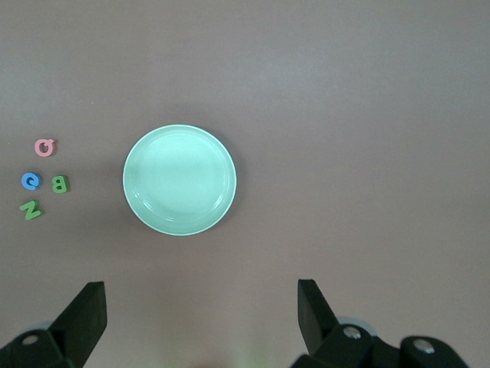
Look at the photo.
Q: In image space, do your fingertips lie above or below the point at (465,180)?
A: below
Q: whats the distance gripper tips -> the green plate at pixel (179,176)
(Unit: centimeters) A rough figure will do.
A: around 43 cm
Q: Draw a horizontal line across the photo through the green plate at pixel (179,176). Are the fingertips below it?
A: yes
